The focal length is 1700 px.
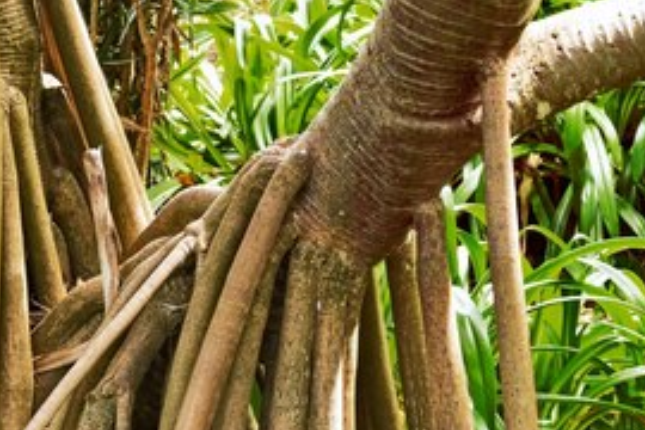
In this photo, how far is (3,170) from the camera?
2.30 metres

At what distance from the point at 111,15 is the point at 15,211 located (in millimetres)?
2475

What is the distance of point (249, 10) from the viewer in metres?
5.78

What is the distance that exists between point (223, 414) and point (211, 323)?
0.12m

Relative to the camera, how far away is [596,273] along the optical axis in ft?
11.4

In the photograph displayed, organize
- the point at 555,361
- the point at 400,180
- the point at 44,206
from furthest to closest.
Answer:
1. the point at 555,361
2. the point at 44,206
3. the point at 400,180

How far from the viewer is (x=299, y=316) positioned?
6.73 ft

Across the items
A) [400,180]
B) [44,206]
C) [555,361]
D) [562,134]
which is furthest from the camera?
[562,134]

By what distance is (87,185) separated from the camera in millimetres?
2548

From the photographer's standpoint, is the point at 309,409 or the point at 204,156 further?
the point at 204,156

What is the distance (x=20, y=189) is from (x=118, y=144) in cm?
19

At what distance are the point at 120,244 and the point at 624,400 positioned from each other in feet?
3.62

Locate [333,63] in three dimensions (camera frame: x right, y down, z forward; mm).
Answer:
(26, -396, 4487)

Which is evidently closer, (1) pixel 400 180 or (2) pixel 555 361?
(1) pixel 400 180

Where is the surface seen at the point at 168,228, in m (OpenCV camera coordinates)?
(-0.21, 0.02, 2.31)

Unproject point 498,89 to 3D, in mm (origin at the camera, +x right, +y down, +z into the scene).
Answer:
(189, -135, 1874)

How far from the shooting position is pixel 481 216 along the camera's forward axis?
12.9 ft

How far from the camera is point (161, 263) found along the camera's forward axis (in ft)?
7.02

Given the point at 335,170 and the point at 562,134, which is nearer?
the point at 335,170

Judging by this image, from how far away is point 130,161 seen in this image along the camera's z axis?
2.55 m

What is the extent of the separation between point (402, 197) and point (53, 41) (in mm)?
733

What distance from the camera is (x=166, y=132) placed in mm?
4939

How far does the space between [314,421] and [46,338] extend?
483 mm
